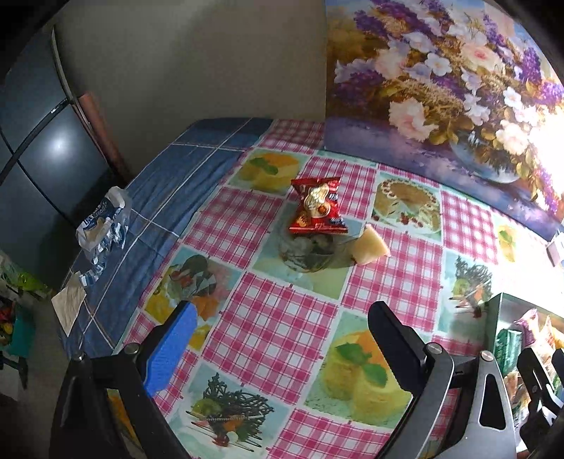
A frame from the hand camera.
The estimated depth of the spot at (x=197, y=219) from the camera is 33.0 centimetres.
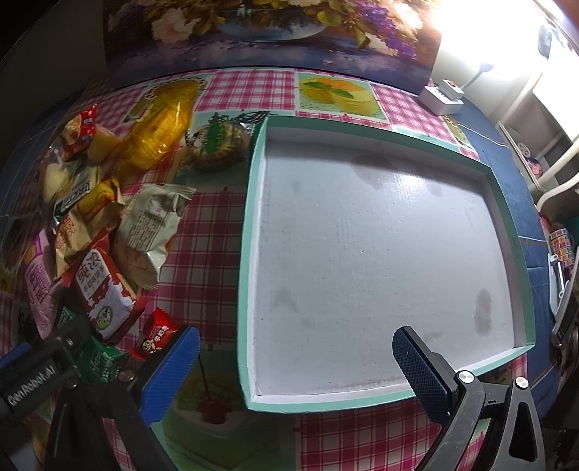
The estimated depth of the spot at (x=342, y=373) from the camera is 13.5 centimetres.
